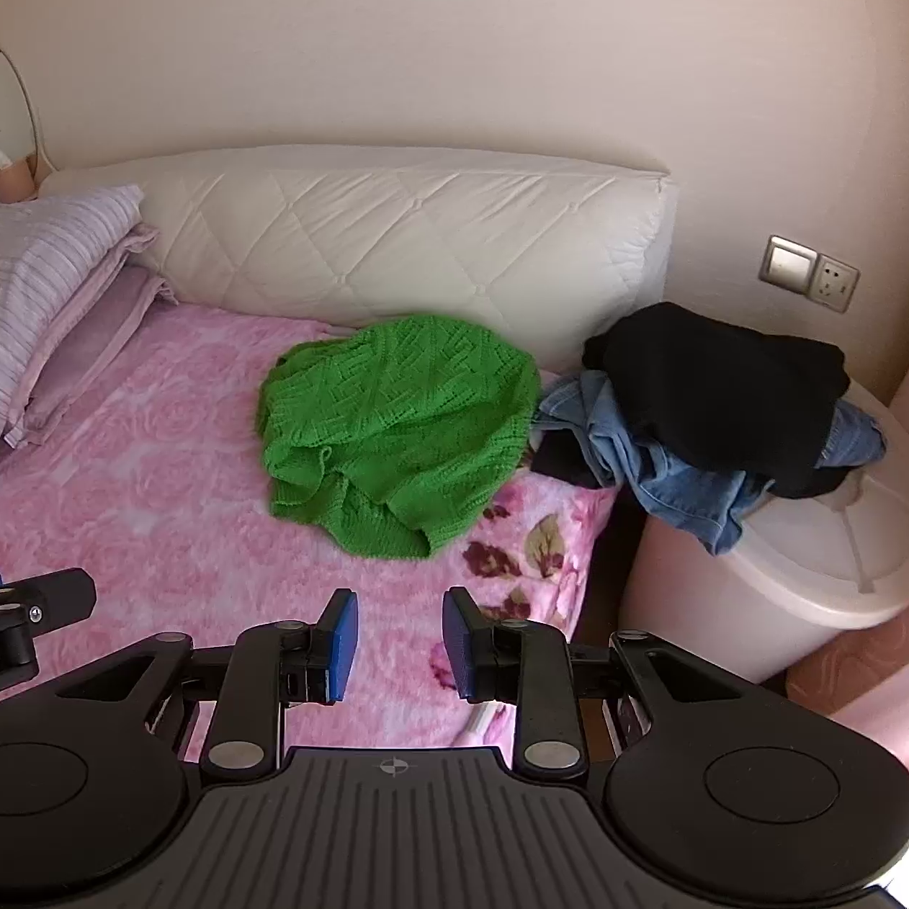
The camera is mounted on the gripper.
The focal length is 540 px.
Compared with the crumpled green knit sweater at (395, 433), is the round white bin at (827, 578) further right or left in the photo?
right
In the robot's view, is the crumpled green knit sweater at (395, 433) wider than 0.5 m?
no
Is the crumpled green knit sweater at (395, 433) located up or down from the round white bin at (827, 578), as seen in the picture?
up
